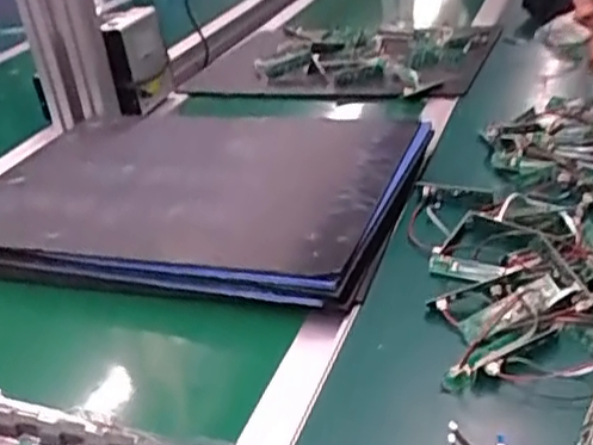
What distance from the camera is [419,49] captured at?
1332 millimetres

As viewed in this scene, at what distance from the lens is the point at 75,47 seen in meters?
1.087

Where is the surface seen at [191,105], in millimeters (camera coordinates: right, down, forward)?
(-173, -193, 1258)

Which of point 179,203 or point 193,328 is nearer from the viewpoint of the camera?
point 193,328

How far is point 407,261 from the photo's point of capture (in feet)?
2.452

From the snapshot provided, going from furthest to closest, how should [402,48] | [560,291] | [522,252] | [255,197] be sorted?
[402,48]
[255,197]
[522,252]
[560,291]

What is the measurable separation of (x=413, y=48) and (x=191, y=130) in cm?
53.8

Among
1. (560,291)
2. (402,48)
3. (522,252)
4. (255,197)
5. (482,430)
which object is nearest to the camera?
(482,430)

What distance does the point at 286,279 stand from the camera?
674mm

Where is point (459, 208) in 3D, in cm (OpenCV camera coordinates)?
(17.9, -1.6, 84.6)

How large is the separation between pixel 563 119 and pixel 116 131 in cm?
58.7

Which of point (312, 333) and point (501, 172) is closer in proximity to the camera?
point (312, 333)

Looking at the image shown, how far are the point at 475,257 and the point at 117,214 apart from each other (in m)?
0.398

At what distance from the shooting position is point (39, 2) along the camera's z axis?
1.065 metres

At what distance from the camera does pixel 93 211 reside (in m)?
0.856

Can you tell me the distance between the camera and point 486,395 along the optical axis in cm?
58.1

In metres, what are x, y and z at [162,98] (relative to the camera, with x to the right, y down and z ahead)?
(-0.215, -0.200, 1.229)

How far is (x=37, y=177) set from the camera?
879mm

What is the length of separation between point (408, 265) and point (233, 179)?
0.867 ft

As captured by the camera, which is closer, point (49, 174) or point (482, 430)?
point (482, 430)

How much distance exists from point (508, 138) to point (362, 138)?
18.3 cm

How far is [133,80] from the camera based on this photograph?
3.820ft

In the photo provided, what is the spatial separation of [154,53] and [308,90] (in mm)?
259
